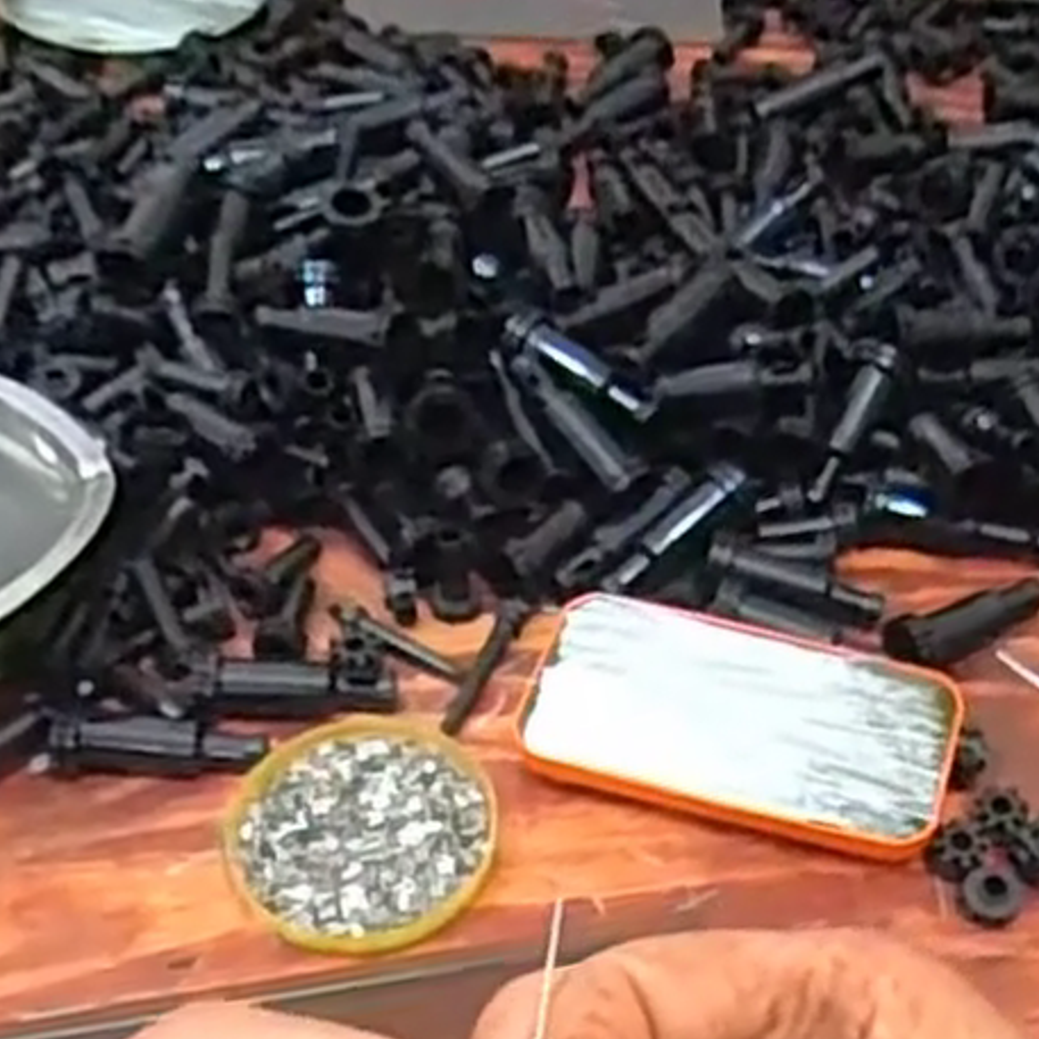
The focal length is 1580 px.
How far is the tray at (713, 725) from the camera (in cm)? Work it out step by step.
Opposite edges: (536, 675), (951, 775)
Actual size ≈ 14.7 cm
Apparent size = √((951 − 536)² + (775 − 675)²) = 427 px
Depth = focal length × actual size ÷ apparent size = 1580 × 14.7 ÷ 427 = 54.4 cm
